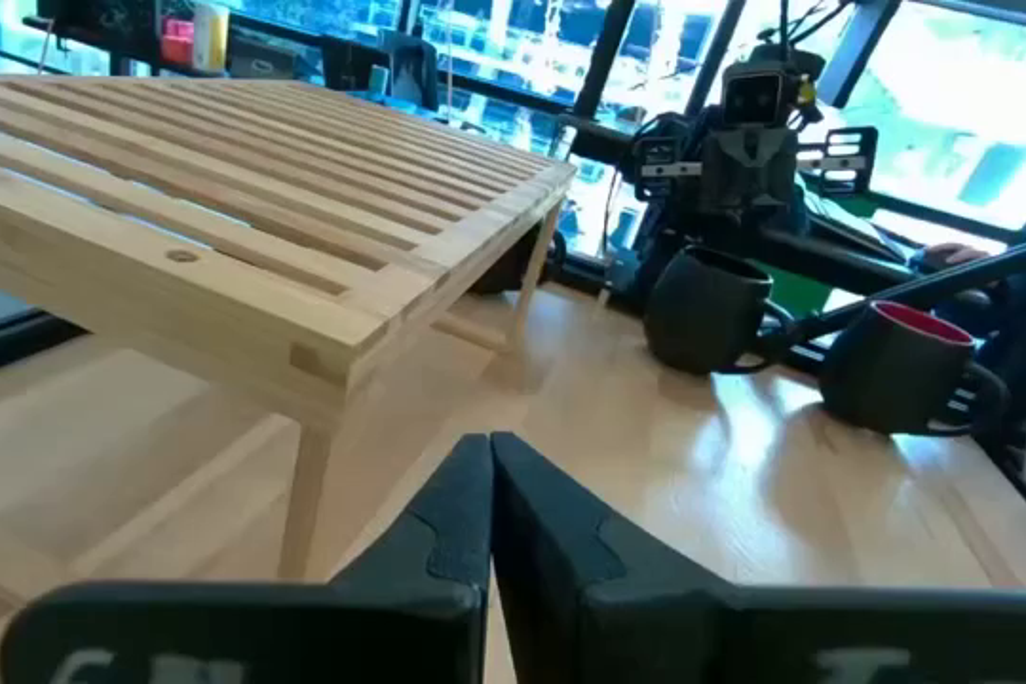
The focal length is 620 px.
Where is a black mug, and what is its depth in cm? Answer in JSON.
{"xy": [897, 363], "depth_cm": 55.0}
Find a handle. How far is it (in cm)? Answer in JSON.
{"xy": [988, 407], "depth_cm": 62.7}
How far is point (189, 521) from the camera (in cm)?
30.3
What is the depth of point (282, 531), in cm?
31.1
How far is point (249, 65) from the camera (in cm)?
233.0
